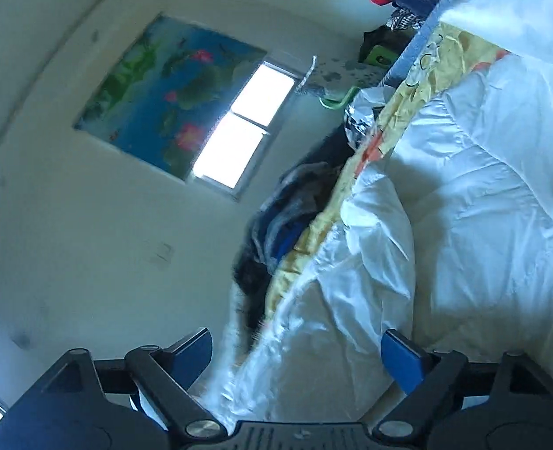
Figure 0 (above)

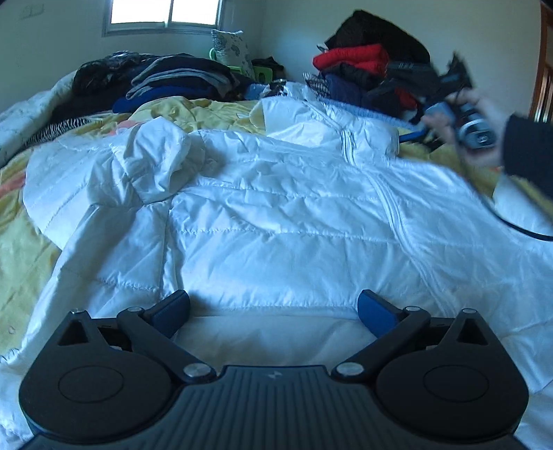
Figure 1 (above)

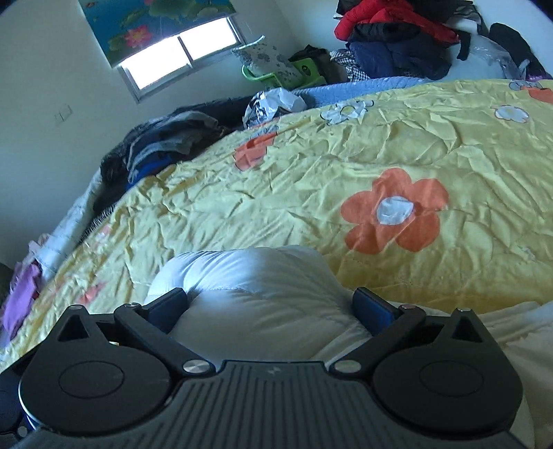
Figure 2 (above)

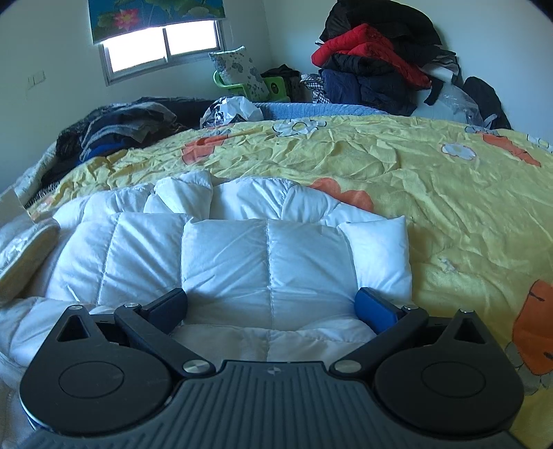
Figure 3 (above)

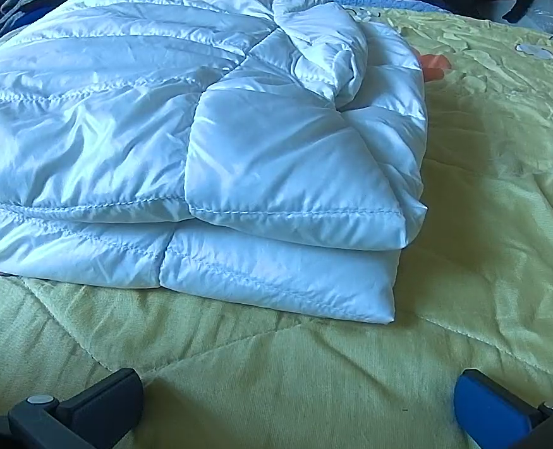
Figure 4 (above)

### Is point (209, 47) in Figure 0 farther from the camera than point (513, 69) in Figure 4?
yes

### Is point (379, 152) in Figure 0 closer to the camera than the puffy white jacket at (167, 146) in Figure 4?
no

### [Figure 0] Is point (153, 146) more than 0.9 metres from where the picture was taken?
yes

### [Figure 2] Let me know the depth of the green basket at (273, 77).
1.678 metres

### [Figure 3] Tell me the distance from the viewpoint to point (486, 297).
0.117 metres

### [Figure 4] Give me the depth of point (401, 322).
0.161 metres

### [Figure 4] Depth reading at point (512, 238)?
0.199 metres

